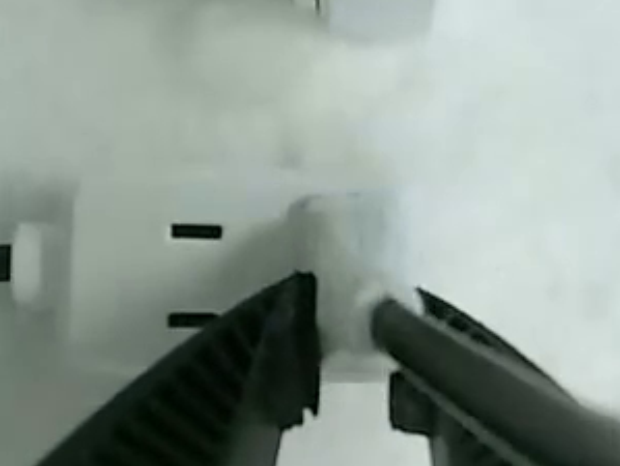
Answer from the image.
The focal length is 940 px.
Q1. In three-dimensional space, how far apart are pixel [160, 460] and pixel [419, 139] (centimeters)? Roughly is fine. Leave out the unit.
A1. 8

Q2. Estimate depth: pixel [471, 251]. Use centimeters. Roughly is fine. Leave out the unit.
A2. 15

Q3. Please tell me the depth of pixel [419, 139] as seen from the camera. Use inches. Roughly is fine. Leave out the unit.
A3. 6

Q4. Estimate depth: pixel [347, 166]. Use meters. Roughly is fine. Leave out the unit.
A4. 0.15

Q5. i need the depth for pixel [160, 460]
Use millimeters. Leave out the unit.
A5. 98

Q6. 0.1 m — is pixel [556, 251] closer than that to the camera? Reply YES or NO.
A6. NO

